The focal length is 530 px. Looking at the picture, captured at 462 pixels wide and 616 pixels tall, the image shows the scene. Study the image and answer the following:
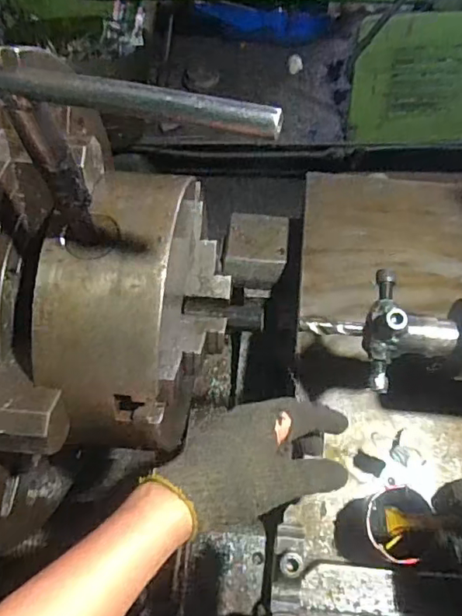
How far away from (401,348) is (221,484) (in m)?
0.183

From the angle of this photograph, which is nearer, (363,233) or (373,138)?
(363,233)

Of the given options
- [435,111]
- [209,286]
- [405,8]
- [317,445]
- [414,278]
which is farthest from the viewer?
[435,111]

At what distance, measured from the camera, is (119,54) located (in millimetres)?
1309

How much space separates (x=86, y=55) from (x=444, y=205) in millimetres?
1014

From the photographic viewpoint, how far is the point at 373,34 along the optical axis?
1244 millimetres

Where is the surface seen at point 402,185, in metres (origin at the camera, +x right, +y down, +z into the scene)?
(0.223, -0.159, 0.676)

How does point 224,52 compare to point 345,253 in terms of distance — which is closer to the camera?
point 345,253

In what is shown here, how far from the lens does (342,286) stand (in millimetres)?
593

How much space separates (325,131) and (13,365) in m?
1.297

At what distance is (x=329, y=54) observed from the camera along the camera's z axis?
1.592m

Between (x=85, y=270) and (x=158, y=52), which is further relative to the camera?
(x=158, y=52)

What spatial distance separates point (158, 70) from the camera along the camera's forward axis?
1.494 m

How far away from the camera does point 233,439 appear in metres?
0.418

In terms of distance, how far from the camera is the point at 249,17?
1.574 m

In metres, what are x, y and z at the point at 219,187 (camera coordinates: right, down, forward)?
(-0.038, -0.398, 1.741)

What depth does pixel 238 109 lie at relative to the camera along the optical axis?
0.753 feet

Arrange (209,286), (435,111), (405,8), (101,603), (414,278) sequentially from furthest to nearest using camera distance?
1. (435,111)
2. (405,8)
3. (414,278)
4. (209,286)
5. (101,603)

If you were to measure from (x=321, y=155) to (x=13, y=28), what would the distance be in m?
0.844

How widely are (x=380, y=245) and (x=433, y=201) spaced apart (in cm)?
10.5

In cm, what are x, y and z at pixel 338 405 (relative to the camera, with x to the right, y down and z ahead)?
(11.4, 10.3, 55.2)

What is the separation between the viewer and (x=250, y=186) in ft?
5.656

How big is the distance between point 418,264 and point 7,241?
0.448m
